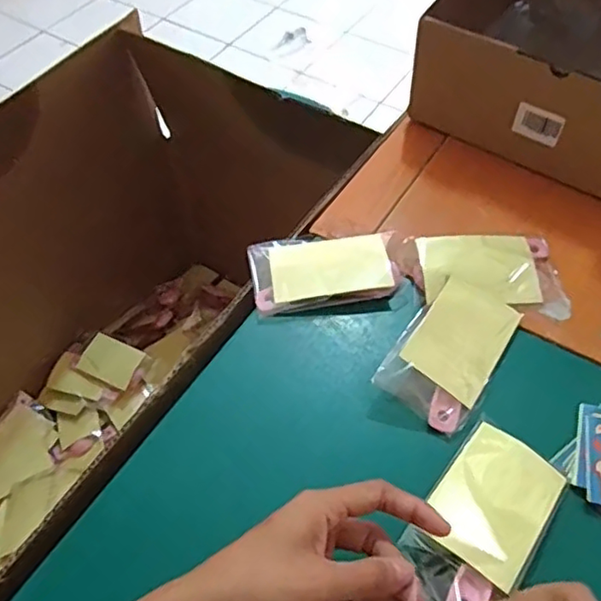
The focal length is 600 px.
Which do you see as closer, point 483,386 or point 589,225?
point 483,386

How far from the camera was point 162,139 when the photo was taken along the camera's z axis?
88.4cm

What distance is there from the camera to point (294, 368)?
1.416ft

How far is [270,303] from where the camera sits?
46.4cm

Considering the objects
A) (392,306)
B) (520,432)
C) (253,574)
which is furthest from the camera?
(392,306)

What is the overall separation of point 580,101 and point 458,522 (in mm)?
343

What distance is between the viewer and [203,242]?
1052 millimetres

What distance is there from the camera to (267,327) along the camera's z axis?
450 millimetres

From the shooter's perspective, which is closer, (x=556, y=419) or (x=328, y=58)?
(x=556, y=419)

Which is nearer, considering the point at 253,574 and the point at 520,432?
the point at 253,574

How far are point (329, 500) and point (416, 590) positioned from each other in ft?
0.194

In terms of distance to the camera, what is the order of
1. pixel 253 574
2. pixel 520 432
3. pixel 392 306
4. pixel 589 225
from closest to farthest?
pixel 253 574 → pixel 520 432 → pixel 392 306 → pixel 589 225

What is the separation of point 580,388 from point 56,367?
73.1 cm

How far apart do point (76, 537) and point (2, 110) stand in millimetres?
465

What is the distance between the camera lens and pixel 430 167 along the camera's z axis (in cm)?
55.7

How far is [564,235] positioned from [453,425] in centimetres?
21.4

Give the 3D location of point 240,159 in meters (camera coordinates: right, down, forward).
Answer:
(-0.098, -0.231, 0.986)

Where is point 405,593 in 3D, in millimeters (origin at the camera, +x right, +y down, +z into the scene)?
(51, 144, 297)

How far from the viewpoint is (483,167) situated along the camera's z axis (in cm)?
55.6

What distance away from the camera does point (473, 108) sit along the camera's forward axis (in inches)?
21.41

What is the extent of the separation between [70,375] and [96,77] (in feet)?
1.311

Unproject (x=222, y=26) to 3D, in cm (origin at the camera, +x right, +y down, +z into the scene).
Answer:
(-27.5, -96.5, 212.3)

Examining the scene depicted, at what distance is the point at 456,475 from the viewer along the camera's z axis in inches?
14.44
